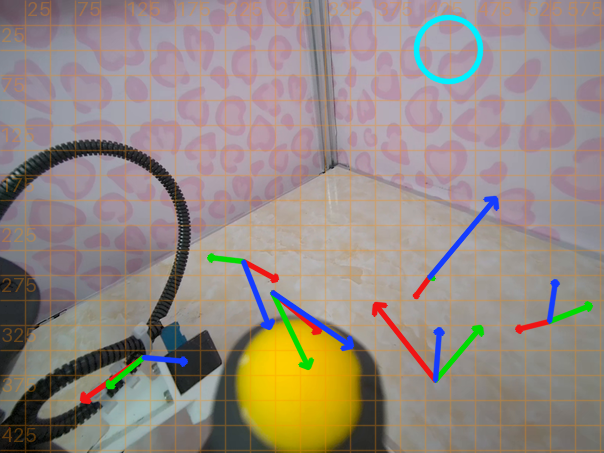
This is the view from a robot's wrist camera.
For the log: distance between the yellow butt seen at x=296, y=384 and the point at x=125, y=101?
51.5 centimetres
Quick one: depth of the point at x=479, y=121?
40.0 centimetres
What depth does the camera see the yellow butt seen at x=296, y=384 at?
5.9 centimetres
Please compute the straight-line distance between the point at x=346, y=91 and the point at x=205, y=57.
30.2 centimetres
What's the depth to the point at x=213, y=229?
59.1 centimetres
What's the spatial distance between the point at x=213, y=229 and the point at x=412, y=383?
48.5 centimetres
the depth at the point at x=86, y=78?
37.3 centimetres
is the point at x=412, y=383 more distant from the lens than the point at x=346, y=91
nope
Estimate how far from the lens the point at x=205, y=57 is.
45.6 centimetres
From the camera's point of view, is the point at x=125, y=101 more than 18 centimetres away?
yep
